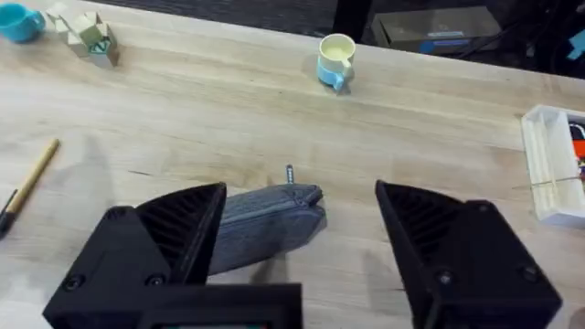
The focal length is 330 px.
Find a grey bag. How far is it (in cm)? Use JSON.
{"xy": [272, 219], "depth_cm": 37.6}
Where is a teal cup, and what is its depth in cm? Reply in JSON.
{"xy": [21, 21], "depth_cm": 53.4}
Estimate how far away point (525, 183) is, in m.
0.519
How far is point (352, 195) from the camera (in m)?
0.487
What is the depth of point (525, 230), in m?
0.484
